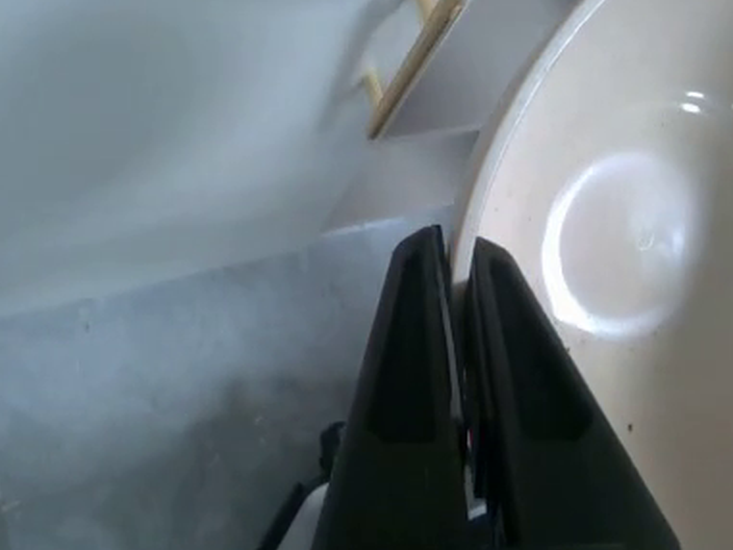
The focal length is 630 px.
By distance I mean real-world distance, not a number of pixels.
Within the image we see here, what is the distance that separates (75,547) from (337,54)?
0.746 metres

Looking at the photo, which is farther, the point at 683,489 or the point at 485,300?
the point at 683,489

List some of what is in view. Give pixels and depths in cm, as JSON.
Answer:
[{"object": "brass handle", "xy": [412, 62], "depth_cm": 32.1}]

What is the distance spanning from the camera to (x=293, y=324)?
0.901 meters

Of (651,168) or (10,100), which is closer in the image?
(651,168)

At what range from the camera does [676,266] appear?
165mm

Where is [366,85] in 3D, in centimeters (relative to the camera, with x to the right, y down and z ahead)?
(0.1, -11.1, 37.0)

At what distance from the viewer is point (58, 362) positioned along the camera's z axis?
2.696ft

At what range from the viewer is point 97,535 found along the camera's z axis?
80.8cm

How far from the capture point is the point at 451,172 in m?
0.859

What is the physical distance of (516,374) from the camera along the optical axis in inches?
3.33

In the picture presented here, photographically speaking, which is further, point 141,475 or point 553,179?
point 141,475

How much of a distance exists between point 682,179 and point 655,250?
0.020 m

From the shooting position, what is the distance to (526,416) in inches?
3.10

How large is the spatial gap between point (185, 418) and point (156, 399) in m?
0.045

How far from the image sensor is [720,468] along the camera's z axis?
151mm

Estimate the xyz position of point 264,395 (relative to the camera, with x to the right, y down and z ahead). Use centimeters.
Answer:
(-14.0, 16.7, 87.9)

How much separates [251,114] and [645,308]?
0.259 meters
